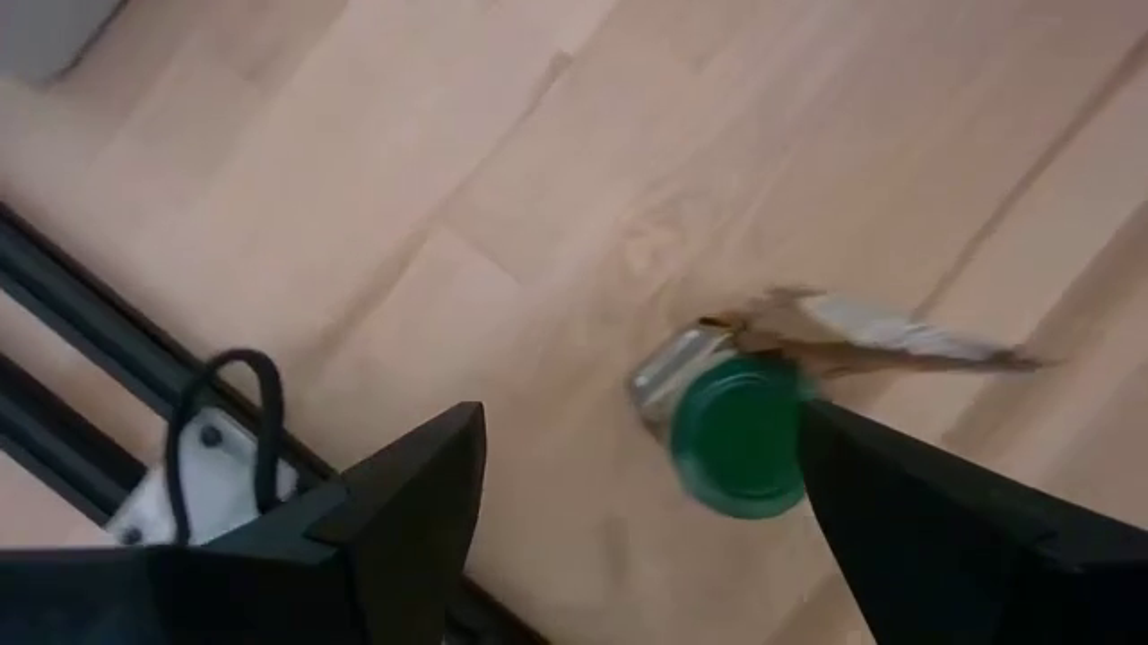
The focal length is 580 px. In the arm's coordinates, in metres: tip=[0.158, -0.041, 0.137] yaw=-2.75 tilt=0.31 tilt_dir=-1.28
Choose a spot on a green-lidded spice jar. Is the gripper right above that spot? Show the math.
Green-lidded spice jar: pixel (720, 396)
Going straight down, the gripper lands at: (593, 356)
Error right in the image ≈ 0.028 m
Error up in the image ≈ -0.001 m
Image right, in the arm's axes = (cos(yaw), sin(yaw)) = (cos(-2.75), sin(-2.75)) = (-0.924, -0.382)
Image up, in the arm's axes = (-sin(yaw), cos(yaw)) = (0.382, -0.924)
Move = error right × image right + error up × image up = 0.028 × (-0.924, -0.382) + (-0.001) × (0.382, -0.924) = (-0.026, -0.010) m
Goal = tip + move = (0.158, -0.041) + (-0.026, -0.010) = (0.132, -0.051) m
Distance to move = √((-0.026)² + (-0.010)²) = 0.028 m
Lined up (within 0.02 m)? 0.028 ≥ 0.02, so no
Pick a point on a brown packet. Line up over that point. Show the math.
Brown packet: pixel (834, 334)
Going straight down, the gripper lands at: (593, 356)
Error right in the image ≈ 0.063 m
Error up in the image ≈ 0.014 m
Image right, in the arm's axes = (cos(yaw), sin(yaw)) = (cos(-2.75), sin(-2.75)) = (-0.924, -0.382)
Image up, in the arm's axes = (-sin(yaw), cos(yaw)) = (0.382, -0.924)
Move = error right × image right + error up × image up = 0.063 × (-0.924, -0.382) + 0.014 × (0.382, -0.924) = (-0.053, -0.037) m
Goal = tip + move = (0.158, -0.041) + (-0.053, -0.037) = (0.105, -0.078) m
Distance to move = √((-0.053)² + (-0.037)²) = 0.065 m
Lined up to begin with (within 0.02 m)? 0.065 ≥ 0.02, so no
